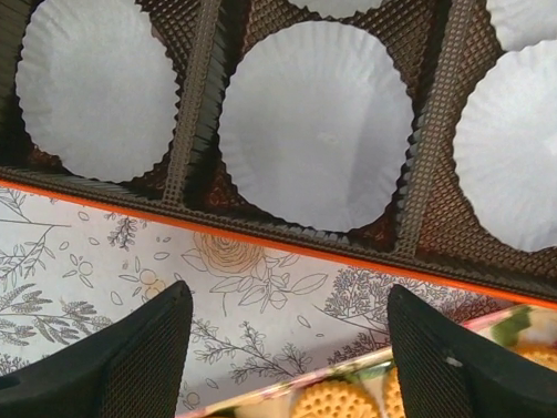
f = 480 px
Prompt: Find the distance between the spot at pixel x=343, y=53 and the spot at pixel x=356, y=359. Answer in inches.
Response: They're about 6 in apart.

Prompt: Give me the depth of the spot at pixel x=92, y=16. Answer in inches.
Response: I'd estimate 10 in.

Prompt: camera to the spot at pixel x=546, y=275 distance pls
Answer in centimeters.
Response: I'd say 22 cm.

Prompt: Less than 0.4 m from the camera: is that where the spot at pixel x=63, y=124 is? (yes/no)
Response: Yes

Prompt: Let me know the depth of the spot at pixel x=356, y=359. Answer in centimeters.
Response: Close to 24 cm.

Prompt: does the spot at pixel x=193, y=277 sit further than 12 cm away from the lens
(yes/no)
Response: Yes

